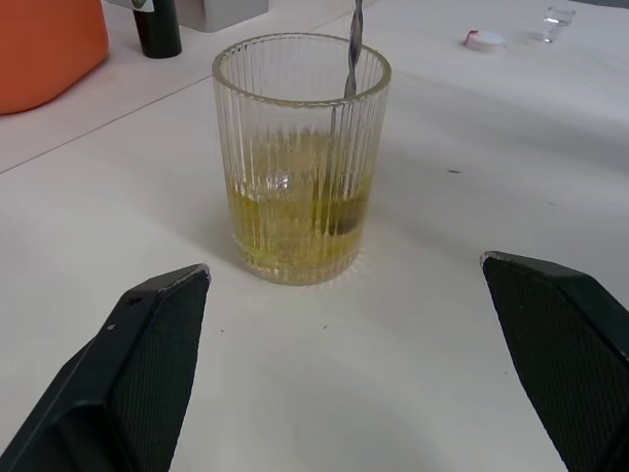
Is the distance from the camera to the cap at (486, 39) greater than the distance to pixel (101, 118)? Reply YES or NO.
YES
Guess how far pixel (571, 359) is from the lens. (in m)
Close to 0.070 m.
How far is pixel (465, 62) located from the cap at (486, 39), in m?
roughly 0.047 m
Range to pixel (549, 274), in m?
Its depth is about 0.080 m.
how far is pixel (428, 268) from pixel (195, 276) in real life
(in m)
Best guess: 0.141 m.
